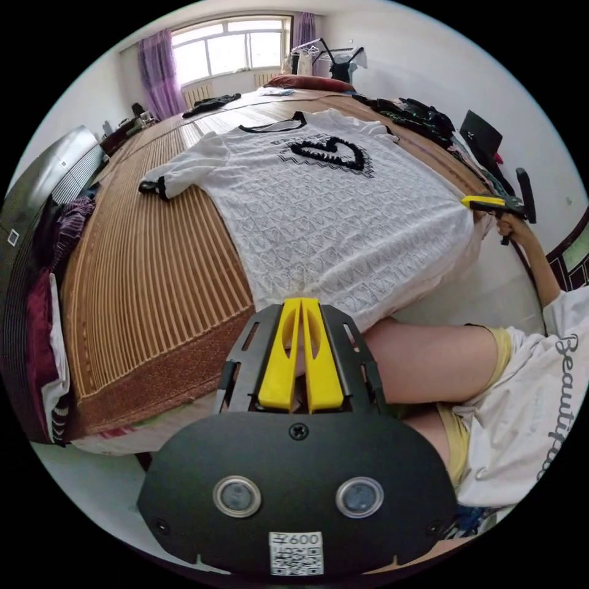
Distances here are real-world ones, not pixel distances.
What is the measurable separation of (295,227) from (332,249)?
0.234 ft

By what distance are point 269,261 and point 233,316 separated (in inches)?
3.64

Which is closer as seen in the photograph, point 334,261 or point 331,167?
point 334,261

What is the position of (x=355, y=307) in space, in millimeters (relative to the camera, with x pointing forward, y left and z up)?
(235, -81, -11)

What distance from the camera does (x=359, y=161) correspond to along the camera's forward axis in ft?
1.18

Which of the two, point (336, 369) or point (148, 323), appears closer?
point (336, 369)

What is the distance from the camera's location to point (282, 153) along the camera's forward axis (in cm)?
37.1

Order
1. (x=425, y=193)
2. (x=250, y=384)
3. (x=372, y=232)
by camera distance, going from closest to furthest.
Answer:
(x=250, y=384) → (x=372, y=232) → (x=425, y=193)

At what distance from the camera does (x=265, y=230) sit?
26.2cm

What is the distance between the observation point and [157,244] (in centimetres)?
26.7

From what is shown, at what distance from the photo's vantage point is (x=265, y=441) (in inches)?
1.69

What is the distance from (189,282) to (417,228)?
1.447 feet

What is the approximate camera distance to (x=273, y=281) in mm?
229

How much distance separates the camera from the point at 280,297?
0.729 feet

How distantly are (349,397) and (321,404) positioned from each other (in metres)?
0.01

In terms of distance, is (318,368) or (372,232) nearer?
(318,368)

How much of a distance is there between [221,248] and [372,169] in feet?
1.42

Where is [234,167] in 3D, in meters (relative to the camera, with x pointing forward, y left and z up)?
(0.338, 0.160, 0.331)

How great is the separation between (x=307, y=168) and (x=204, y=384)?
47.7 cm

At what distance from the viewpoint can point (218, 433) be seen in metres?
0.04

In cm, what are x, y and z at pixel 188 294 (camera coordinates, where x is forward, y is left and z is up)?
(23.4, 16.9, 0.8)

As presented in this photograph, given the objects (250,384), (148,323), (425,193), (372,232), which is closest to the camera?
(250,384)

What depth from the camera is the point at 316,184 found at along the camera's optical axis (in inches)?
12.76
